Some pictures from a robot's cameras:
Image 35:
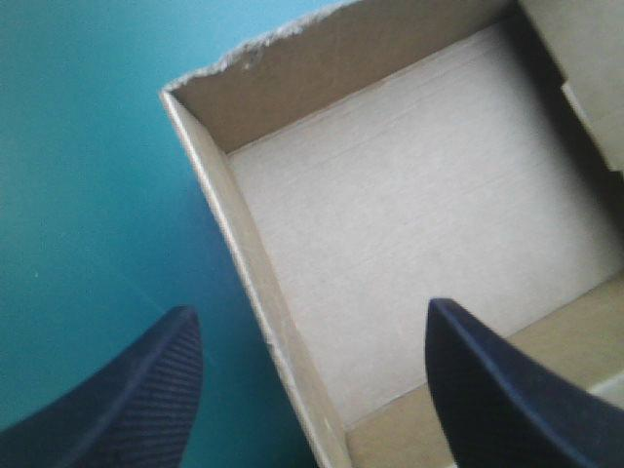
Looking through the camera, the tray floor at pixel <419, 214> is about 12.0 inches away.
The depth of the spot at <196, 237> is 11.8 inches.
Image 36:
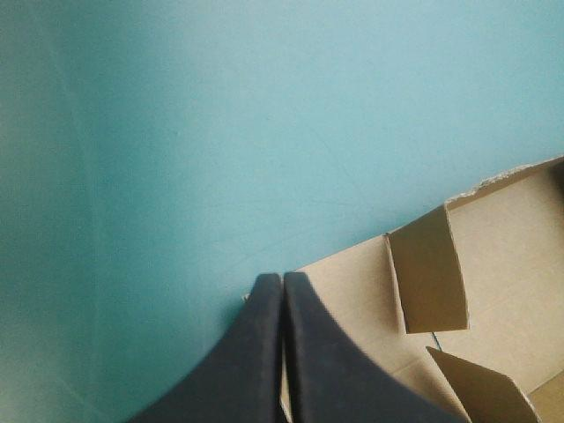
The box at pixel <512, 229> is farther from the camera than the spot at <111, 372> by 3.9 inches.
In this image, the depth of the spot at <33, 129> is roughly 14.5 inches.
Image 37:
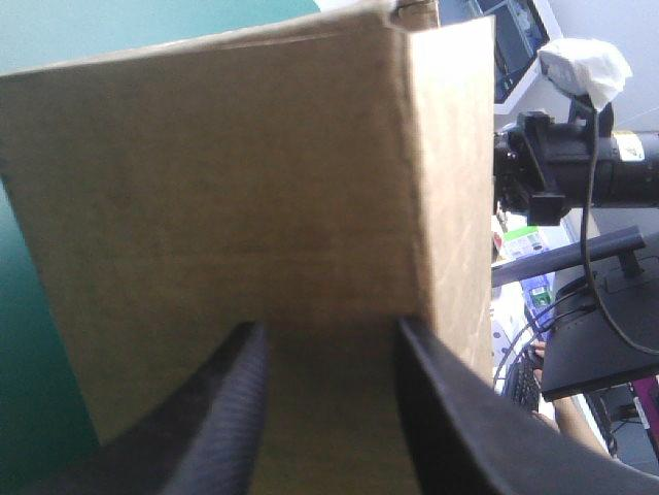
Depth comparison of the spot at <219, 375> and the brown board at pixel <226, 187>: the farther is the brown board at pixel <226, 187>.
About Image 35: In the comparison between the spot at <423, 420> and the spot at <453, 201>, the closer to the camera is the spot at <423, 420>.
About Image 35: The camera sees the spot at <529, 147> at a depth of 12.3 inches.
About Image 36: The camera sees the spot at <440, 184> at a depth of 17.2 inches.
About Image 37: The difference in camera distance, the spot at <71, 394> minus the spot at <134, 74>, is 7.7 inches.
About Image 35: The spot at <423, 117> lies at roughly 12.5 inches from the camera.
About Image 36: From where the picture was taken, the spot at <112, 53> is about 16.0 inches away.
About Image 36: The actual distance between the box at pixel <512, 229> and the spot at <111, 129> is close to 15.1 inches.
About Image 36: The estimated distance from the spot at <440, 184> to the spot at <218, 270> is 9.3 inches.
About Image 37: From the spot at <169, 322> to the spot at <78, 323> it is 1.2 inches.
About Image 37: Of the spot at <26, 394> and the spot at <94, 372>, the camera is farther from the spot at <26, 394>.
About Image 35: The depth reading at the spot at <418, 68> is 12.7 inches.
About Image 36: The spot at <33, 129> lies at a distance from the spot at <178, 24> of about 6.6 inches.
